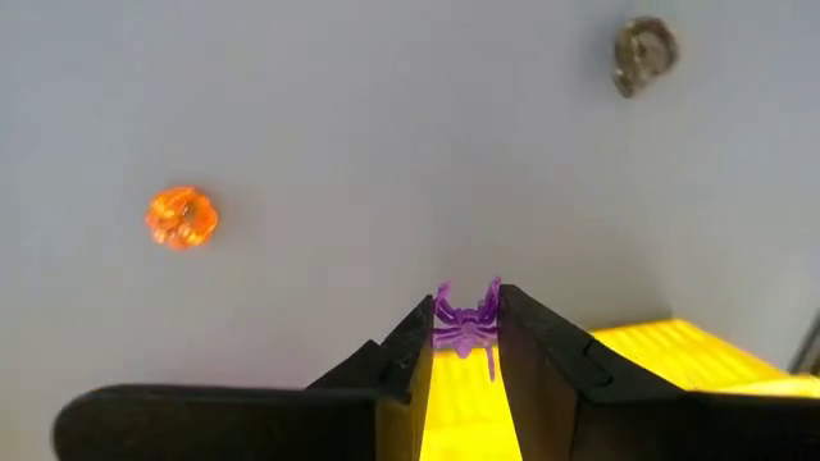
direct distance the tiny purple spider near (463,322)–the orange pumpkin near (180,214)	11.6 cm.
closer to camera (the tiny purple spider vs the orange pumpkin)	The tiny purple spider.
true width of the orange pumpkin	2.6 cm.
